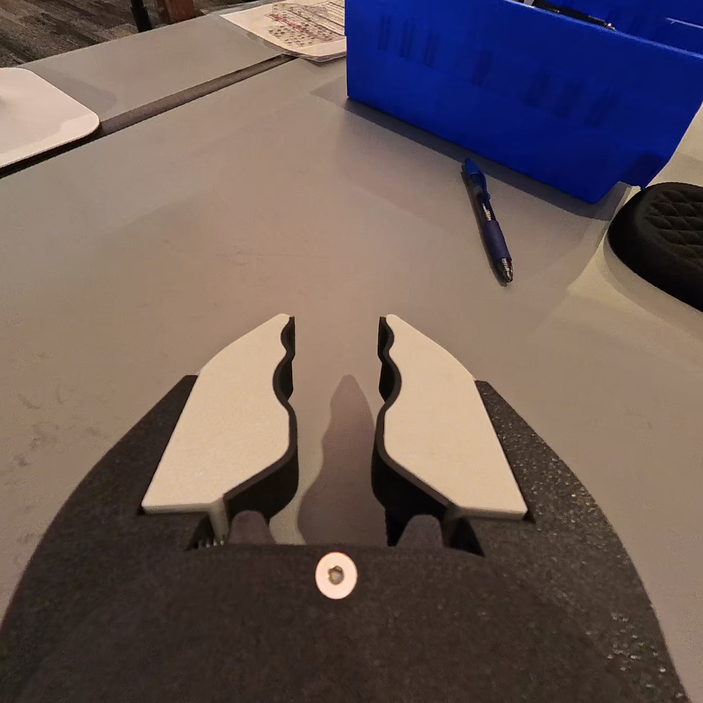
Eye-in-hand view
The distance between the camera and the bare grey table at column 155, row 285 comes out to 202 millimetres.
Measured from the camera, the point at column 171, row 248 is 218 millimetres away.
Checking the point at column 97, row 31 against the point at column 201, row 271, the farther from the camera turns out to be the point at column 97, row 31.
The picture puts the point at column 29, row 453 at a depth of 148 millimetres.
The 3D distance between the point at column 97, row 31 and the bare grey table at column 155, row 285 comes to 3132 millimetres.
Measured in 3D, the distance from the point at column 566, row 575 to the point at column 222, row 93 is 441 millimetres.
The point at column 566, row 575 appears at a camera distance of 56 millimetres.
